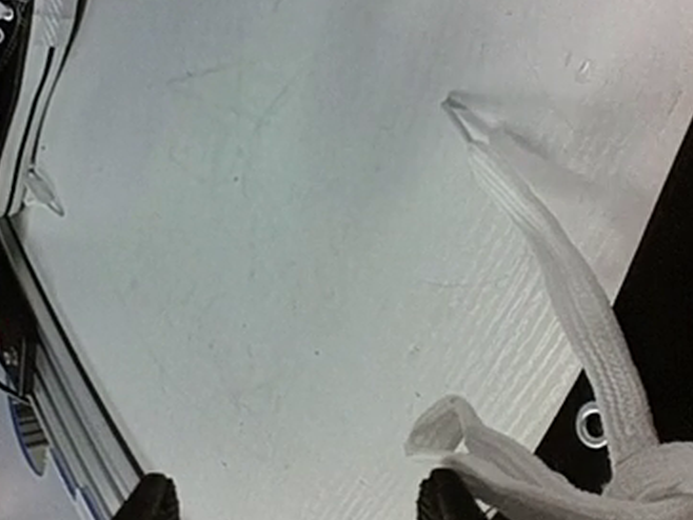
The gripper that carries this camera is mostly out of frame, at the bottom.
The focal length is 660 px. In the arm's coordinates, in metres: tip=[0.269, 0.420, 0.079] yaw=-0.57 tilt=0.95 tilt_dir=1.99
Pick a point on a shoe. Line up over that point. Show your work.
Shoe: at (2, 84)
Going straight down, the gripper lands at: (558, 377)
Gap right in the picture ≈ -0.338 m
Gap up in the picture ≈ 0.104 m
Picture right, in the arm's axes = (cos(yaw), sin(yaw)) = (cos(-0.57), sin(-0.57)) = (0.842, -0.540)
Picture up, in the arm's axes = (-sin(yaw), cos(yaw)) = (0.540, 0.842)
Move = gap right · picture right + gap up · picture up = -0.338 · (0.842, -0.540) + 0.104 · (0.540, 0.842) = (-0.228, 0.270) m
New position = tip + move = (0.269, 0.420) + (-0.228, 0.270) = (0.041, 0.690) m
Distance to move = √((-0.228)² + 0.270²) = 0.353 m
Lined up already (within 0.02 m)? 0.353 ≥ 0.02, so no
